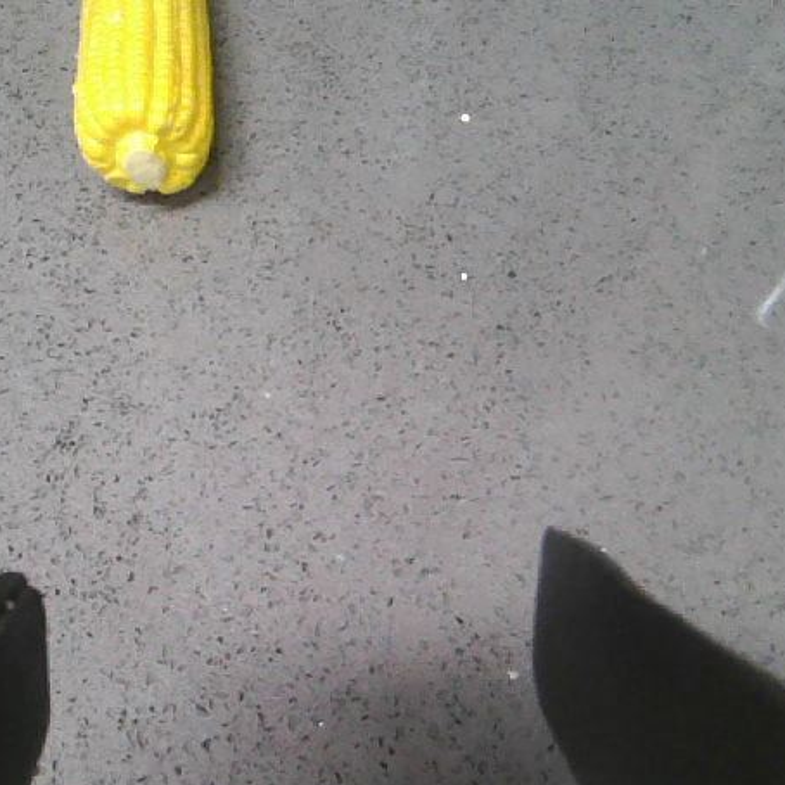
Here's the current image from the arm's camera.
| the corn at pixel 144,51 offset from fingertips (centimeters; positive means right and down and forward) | -5.2, -7.8, +22.6 |
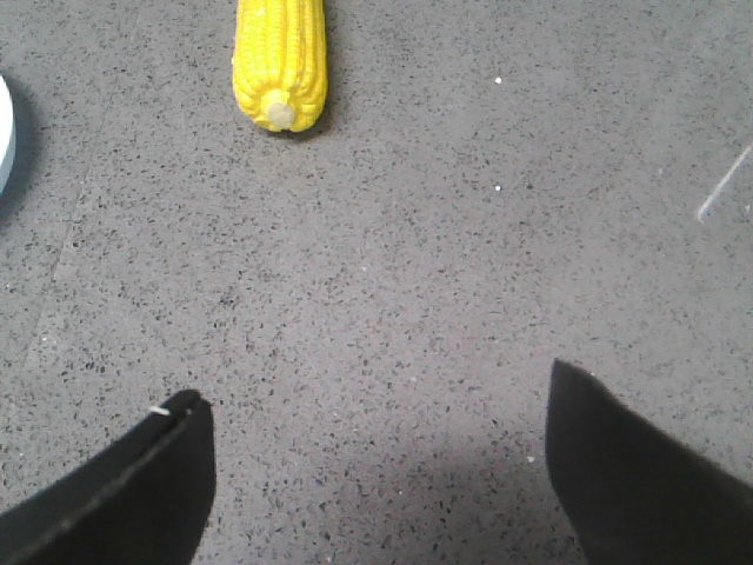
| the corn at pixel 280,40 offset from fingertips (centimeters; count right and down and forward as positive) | -5.2, -7.6, +22.3 |
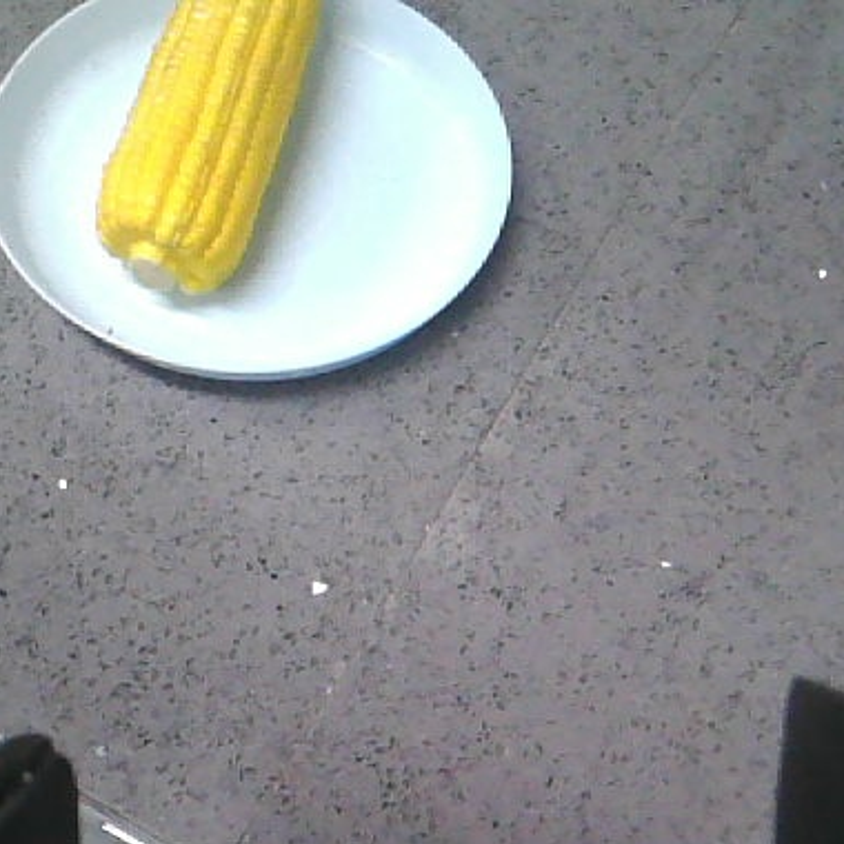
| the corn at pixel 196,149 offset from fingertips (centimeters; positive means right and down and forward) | -7.4, -5.5, +26.7 |
